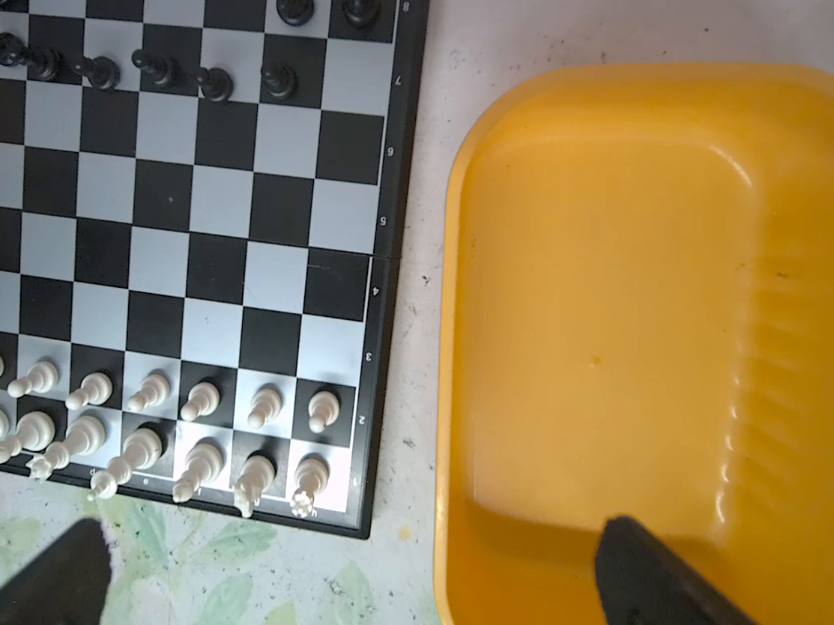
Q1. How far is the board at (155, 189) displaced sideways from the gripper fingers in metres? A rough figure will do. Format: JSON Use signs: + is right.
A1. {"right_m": -0.10}

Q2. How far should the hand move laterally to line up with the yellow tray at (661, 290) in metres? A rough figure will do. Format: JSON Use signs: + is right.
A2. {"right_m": 0.15}

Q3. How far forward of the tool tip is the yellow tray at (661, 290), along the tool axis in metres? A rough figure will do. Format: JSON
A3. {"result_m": 0.15}

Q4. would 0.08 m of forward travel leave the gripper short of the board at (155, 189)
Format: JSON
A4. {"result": true}

